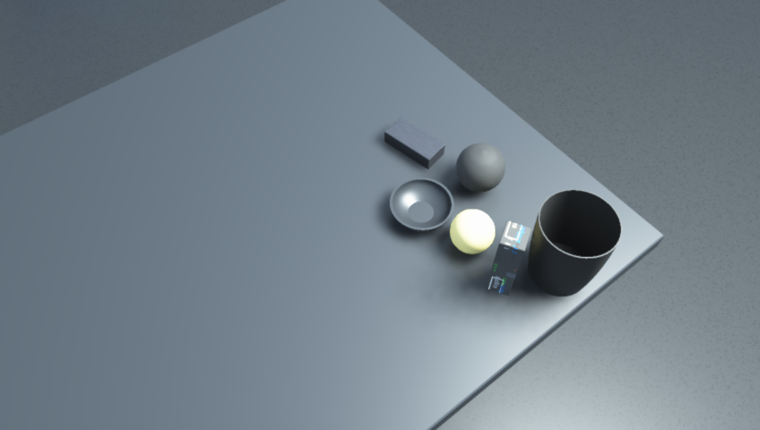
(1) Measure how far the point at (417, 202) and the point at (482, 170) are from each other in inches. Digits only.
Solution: 4
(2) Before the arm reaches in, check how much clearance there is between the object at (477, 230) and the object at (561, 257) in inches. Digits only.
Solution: 2
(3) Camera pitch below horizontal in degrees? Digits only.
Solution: 56
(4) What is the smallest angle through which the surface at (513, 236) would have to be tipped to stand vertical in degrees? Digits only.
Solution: 90
